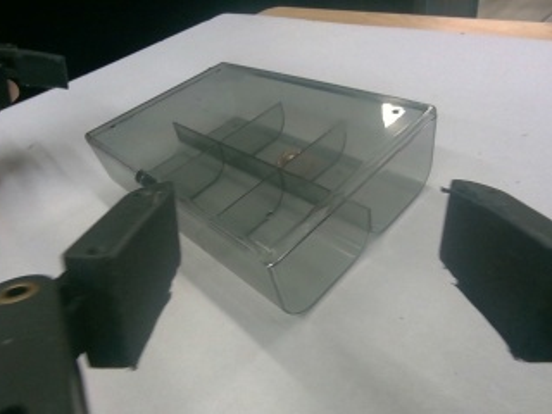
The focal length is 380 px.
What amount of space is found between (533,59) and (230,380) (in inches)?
13.28

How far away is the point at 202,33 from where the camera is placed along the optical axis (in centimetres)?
55.5

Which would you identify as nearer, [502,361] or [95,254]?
[95,254]

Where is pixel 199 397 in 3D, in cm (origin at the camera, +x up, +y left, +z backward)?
(-7.7, 3.1, -15.1)

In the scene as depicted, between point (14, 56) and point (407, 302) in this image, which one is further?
point (14, 56)

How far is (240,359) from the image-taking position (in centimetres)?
16.0

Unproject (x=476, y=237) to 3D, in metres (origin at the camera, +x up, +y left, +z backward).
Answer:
(-0.007, -0.046, -0.084)

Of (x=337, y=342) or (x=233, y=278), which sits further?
(x=233, y=278)

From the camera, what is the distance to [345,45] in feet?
1.341

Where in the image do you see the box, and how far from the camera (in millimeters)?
[271, 168], 218 millimeters

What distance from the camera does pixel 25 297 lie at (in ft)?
0.205

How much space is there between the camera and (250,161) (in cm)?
23.3

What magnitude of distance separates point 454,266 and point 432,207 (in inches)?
4.73

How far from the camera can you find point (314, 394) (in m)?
0.143

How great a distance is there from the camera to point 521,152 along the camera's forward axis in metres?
0.222

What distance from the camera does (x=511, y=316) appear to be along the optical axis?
7.5 cm

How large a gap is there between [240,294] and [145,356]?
5.1cm
